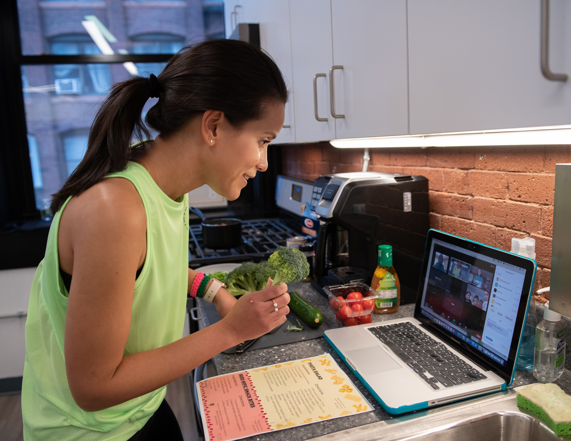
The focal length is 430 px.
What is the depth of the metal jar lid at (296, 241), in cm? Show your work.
Edge pixels: (286, 238), (305, 242)
Actual size ≈ 8.7 cm
Apparent size = √((305 - 286)² + (242 - 238)²) = 19 px
Depth = focal length × actual size / apparent size = 430 × 8.7 / 19 = 196.9 cm
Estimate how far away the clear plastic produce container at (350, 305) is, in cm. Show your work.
Edge pixels: (325, 292), (379, 292)
Actual size ≈ 16.4 cm
Apparent size = 379 - 325 = 54 px
Depth = focal length × actual size / apparent size = 430 × 16.4 / 54 = 130.6 cm
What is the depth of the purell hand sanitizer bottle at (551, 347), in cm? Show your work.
Edge pixels: (548, 301), (544, 383)
Actual size ≈ 18.3 cm
Apparent size = √((548 - 544)² + (383 - 301)²) = 82 px
Depth = focal length × actual size / apparent size = 430 × 18.3 / 82 = 96.0 cm
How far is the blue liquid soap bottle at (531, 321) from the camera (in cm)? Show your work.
Edge pixels: (522, 238), (529, 371)
Actual size ≈ 31.8 cm
Apparent size = √((529 - 522)² + (371 - 238)²) = 133 px
Depth = focal length × actual size / apparent size = 430 × 31.8 / 133 = 102.8 cm
